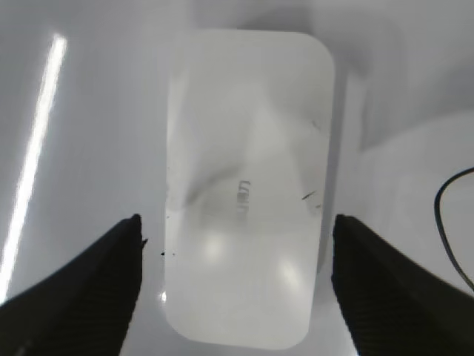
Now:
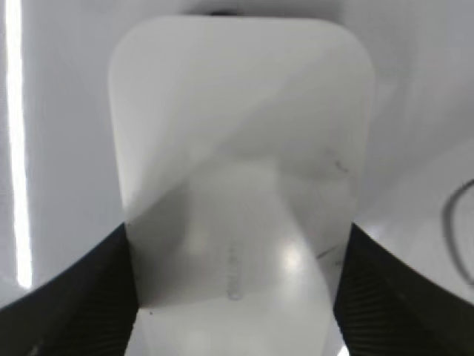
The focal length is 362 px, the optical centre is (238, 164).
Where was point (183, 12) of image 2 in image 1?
[284, 26]
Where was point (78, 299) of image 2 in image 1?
on the gripper
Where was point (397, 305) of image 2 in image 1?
on the gripper
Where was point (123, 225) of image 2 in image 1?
on the gripper
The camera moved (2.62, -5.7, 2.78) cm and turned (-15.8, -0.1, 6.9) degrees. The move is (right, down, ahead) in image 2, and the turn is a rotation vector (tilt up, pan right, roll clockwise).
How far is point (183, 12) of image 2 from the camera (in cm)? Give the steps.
Match in image 1: (284, 26)
Lens distortion: small
Without the rotation = (284, 26) rotated by (15.8, 0.1, -6.9) degrees = (266, -111)
Disparity in y = -111 - 12 = -123 px
Pixels from centre = -111 - 164 = -275 px
Depth = (focal length * move down - pixels from centre * move ahead) / disparity = (362 * (-5.7) - (-275) * 2.78) / (-123) = (-2063.4 - (-764.5)) / (-123) = -1298.9 / (-123) = 10.6 cm
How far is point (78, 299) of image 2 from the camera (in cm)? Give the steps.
Match in image 1: it moves with the camera, so can't triangulate
Estimated depth: about 7.4 cm
